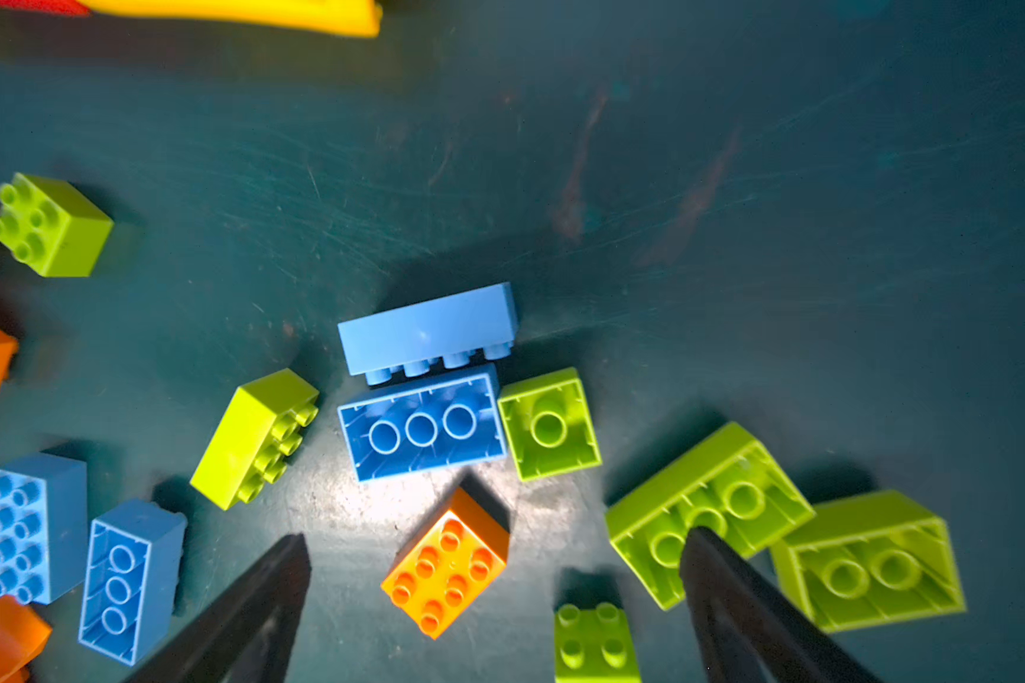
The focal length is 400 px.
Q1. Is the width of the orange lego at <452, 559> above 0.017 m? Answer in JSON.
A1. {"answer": true}

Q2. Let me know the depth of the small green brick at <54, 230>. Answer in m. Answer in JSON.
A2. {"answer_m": 0.176}

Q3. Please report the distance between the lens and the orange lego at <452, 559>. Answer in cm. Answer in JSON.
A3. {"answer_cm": 16.6}

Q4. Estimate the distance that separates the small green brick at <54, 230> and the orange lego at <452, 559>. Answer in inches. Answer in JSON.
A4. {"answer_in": 8.6}

